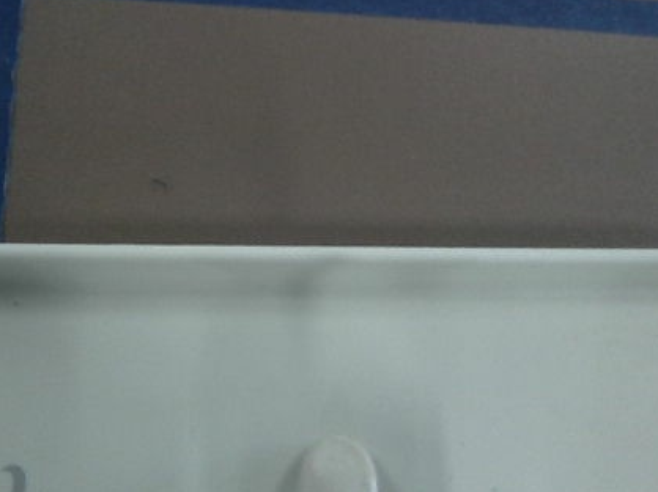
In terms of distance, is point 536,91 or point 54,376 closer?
point 54,376

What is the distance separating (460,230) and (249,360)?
60mm

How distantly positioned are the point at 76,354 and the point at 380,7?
11.1 centimetres

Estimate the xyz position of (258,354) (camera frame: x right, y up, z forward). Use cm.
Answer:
(-1.6, -2.5, 16.8)

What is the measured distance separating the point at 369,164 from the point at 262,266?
0.037 metres

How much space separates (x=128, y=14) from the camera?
17.4 cm

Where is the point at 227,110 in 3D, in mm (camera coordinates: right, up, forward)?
(-25, 33, 175)

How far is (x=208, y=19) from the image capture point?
6.97 inches

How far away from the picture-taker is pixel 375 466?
0.556 feet

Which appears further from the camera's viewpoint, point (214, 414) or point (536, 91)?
point (536, 91)

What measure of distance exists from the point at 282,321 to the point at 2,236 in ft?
0.224

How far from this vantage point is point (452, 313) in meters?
0.176

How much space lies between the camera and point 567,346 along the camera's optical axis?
0.179 metres

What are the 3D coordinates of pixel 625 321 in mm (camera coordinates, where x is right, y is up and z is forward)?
(71, -18, 182)

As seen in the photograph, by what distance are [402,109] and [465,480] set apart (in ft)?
0.293

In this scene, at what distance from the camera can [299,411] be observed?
0.168 metres

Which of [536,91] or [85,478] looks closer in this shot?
[85,478]

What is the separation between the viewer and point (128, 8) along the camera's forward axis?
0.175m

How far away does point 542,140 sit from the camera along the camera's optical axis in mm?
185

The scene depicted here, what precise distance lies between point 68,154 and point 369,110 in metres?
0.073

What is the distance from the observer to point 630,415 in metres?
0.179
